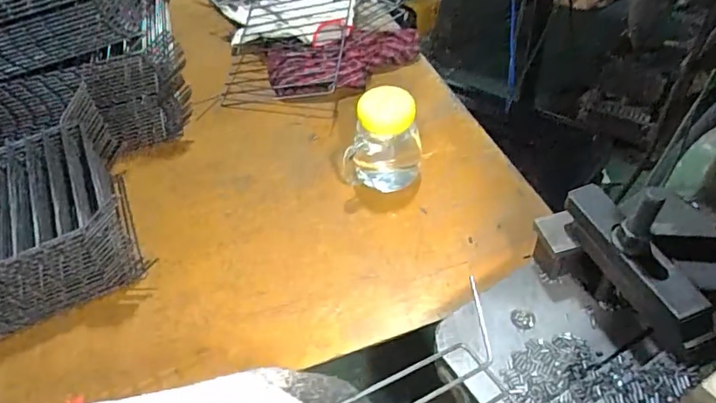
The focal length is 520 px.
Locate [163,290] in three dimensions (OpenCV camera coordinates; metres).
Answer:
(-0.212, 0.097, 0.569)

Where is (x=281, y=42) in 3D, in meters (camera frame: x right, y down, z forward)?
(-0.122, -0.255, 0.834)

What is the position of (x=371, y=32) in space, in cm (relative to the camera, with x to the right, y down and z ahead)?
(2.1, -26.6, 81.9)

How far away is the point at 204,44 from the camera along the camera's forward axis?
0.922 metres

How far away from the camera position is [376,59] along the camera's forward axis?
2.657ft

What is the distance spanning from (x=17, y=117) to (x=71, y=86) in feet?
0.250

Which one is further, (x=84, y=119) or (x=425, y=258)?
(x=84, y=119)

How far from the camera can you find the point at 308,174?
0.673 meters

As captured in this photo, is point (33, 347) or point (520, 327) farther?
point (33, 347)

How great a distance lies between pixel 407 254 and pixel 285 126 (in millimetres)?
287

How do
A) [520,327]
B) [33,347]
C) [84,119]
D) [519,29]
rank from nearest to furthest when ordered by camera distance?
1. [520,327]
2. [33,347]
3. [84,119]
4. [519,29]

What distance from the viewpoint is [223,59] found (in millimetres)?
898

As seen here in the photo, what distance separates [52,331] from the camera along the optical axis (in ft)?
1.799

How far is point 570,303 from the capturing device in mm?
459

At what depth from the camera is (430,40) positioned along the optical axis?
2.017 metres

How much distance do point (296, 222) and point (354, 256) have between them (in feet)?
0.289

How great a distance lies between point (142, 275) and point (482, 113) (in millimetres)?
939

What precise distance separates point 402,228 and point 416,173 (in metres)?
0.087

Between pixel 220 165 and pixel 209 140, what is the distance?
7.2 cm

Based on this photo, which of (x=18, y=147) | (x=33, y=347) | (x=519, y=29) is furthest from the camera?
(x=519, y=29)

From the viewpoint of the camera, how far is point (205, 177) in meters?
0.695

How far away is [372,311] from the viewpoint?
1.760 feet

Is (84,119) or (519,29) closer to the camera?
(84,119)
